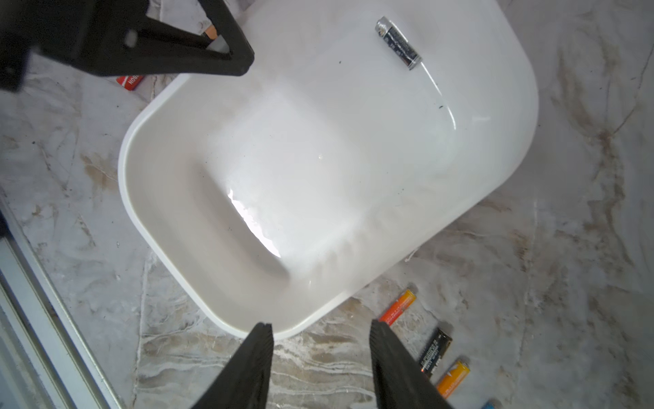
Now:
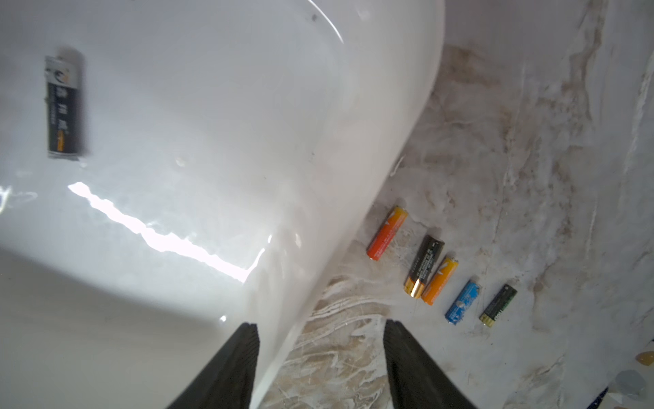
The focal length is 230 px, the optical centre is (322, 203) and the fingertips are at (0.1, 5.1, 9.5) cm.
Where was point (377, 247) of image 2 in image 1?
[385, 318]
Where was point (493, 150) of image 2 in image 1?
[508, 265]
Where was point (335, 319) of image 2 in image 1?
[338, 381]
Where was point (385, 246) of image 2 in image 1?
[393, 321]
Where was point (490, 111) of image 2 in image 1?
[502, 231]
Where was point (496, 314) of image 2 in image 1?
out of view
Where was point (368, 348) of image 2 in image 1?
out of view
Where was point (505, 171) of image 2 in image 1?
[525, 290]
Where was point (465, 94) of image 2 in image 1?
[476, 212]
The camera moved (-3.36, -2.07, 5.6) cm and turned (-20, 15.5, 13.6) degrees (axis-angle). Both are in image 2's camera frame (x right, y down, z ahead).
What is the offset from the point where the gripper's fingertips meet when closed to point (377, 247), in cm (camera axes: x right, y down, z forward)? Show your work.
In image 1: (385, 318)
Lens distortion: small
With the camera's turn undone = (385, 318) rotated by (20, -15.5, -13.6) degrees = (331, 219)
Shift in x = 331 - 377 = -46 px
Pixels from centre = 331 - 322 = 9 px
Depth = (focal length * move right - pixels from centre * move ahead) / shift = (230 * (-3.36) - 9 * 5.6) / (-46) = (-772.8 - 50.4) / (-46) = -823.2 / (-46) = 17.9 cm
Right of the camera ~ 4.3 cm
Down from the camera ~ 3.2 cm
Offset = (right, down, depth) - fingertips = (4.3, 3.2, 17.9) - (0.1, 5.1, 9.5) = (4.2, -1.9, 8.4) cm
If I closed now, would that point be between the fingertips? no
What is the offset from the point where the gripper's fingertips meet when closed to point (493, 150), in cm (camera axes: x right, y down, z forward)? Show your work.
In image 1: (508, 265)
Lens distortion: small
With the camera's turn undone = (508, 265) rotated by (20, -15.5, -13.6) degrees = (421, 149)
Shift in x = 421 - 493 = -72 px
Pixels from centre = 421 - 322 = 99 px
Depth = (focal length * move right - pixels from centre * move ahead) / shift = (230 * (-3.36) - 99 * 5.6) / (-72) = (-772.8 - 554.4) / (-72) = -1327.2 / (-72) = 18.4 cm
Right of the camera ~ 13.7 cm
Down from the camera ~ -4.0 cm
Offset = (right, down, depth) - fingertips = (13.7, -4.0, 18.4) - (0.1, 5.1, 9.5) = (13.6, -9.1, 8.9) cm
If I closed now, would that point be between the fingertips? no
